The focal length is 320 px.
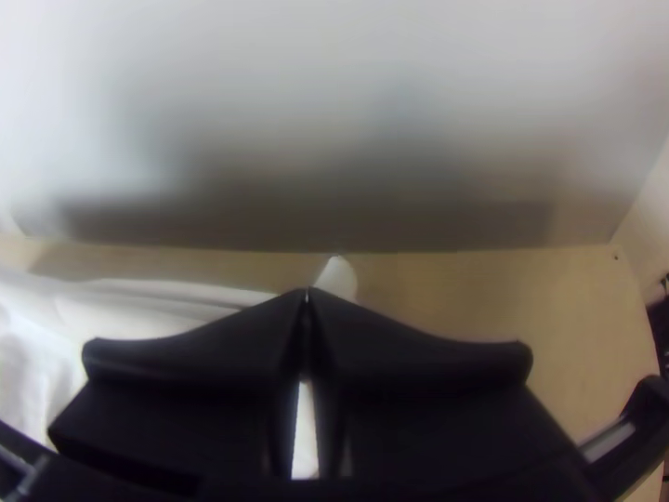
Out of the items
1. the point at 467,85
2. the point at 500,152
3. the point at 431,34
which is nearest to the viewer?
the point at 431,34

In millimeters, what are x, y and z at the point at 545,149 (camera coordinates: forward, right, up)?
(305, 255, 111)

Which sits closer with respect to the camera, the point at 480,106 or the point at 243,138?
the point at 480,106

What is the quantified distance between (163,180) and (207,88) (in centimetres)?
18.3

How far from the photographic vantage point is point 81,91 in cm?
28.8

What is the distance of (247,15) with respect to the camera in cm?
22.7

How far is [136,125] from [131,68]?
0.084 m

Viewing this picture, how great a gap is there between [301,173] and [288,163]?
2.1cm

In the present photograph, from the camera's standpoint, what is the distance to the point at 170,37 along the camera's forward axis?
0.243 meters

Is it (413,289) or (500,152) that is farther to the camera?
(500,152)

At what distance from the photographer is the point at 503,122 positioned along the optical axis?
0.948 feet

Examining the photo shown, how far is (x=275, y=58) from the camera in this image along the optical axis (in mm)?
264

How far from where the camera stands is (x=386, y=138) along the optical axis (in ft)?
1.073

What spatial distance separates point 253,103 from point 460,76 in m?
0.217

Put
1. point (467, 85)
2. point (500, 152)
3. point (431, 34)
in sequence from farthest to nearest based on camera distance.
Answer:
point (500, 152) → point (467, 85) → point (431, 34)

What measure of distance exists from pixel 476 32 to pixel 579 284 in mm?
261

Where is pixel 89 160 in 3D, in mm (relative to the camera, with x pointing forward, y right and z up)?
(390, -396, 136)

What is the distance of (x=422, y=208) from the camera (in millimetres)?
408

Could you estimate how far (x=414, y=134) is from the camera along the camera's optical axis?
31.9 centimetres

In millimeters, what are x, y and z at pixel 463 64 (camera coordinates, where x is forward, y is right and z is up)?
(246, 126, 170)

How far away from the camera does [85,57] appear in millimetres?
248

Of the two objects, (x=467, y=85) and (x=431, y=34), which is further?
(x=467, y=85)

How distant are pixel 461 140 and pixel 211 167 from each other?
311 mm
